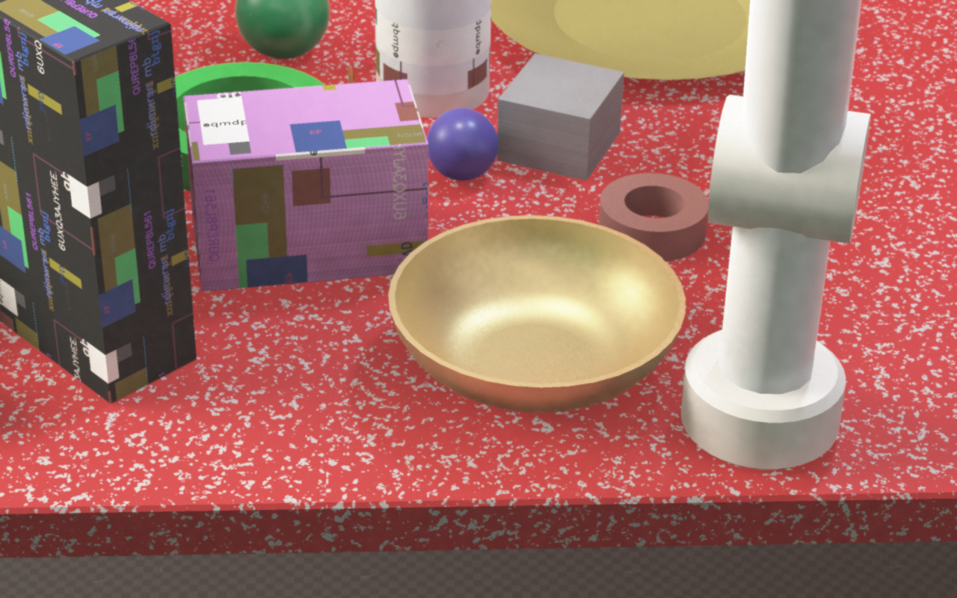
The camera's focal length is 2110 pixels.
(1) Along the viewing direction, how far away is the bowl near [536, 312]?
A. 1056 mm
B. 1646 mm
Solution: A.
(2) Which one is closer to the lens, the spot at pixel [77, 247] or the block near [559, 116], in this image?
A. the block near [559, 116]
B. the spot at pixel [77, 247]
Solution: B.
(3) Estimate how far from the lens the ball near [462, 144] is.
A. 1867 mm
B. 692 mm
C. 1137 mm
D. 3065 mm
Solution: C.
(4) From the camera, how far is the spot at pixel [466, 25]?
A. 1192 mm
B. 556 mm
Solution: A.
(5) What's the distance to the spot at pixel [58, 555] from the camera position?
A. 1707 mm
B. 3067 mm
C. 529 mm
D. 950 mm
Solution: D.
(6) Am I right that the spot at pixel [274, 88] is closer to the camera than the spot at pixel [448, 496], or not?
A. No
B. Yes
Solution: A.
